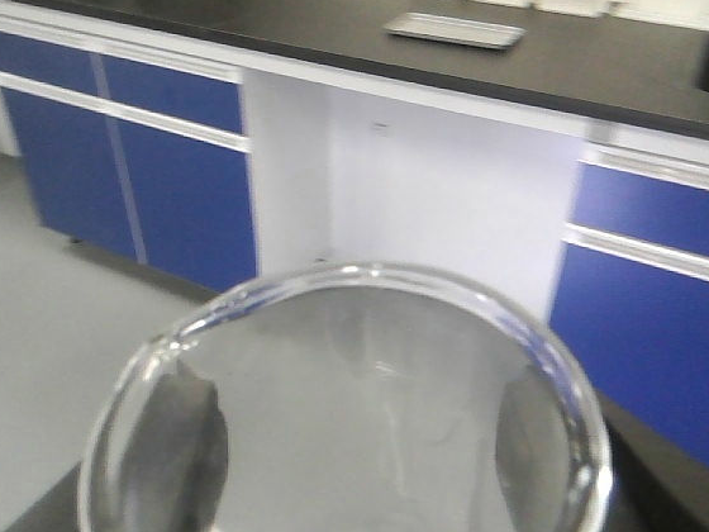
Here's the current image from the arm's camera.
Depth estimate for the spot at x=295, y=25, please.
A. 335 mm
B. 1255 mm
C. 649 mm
B.
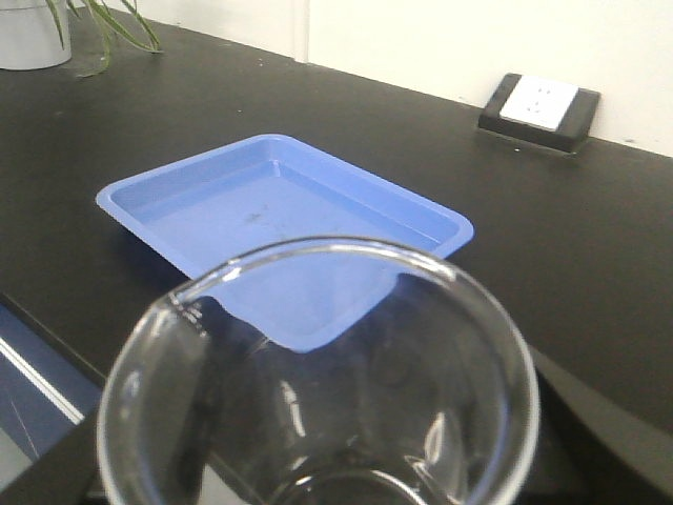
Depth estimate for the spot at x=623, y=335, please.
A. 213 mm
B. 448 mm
B.
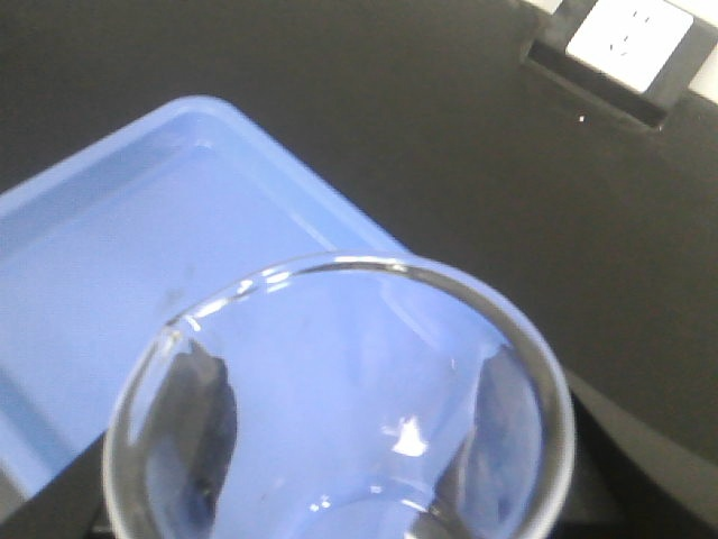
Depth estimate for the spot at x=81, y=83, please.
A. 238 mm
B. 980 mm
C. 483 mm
C.
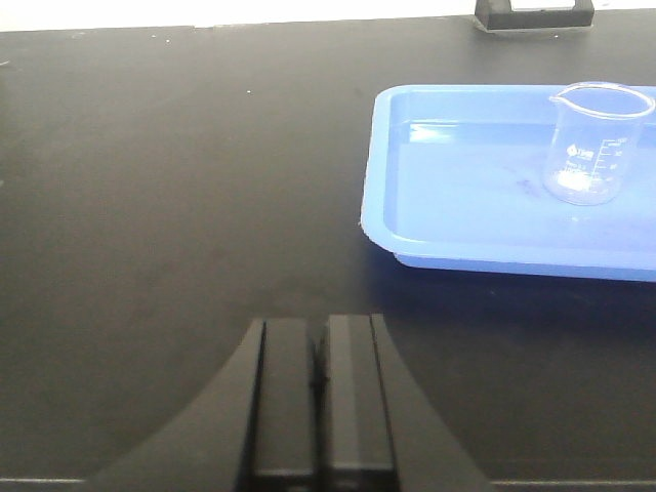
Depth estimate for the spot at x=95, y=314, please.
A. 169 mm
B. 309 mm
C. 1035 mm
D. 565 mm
B.
